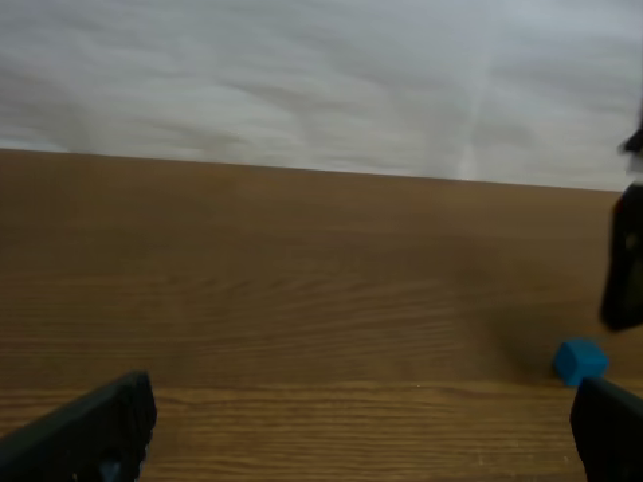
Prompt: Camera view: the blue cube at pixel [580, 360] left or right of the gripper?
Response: right

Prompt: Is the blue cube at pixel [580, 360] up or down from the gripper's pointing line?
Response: You'd move down.

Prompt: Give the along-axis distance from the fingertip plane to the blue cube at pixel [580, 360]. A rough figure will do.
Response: 8 in from the fingertips.

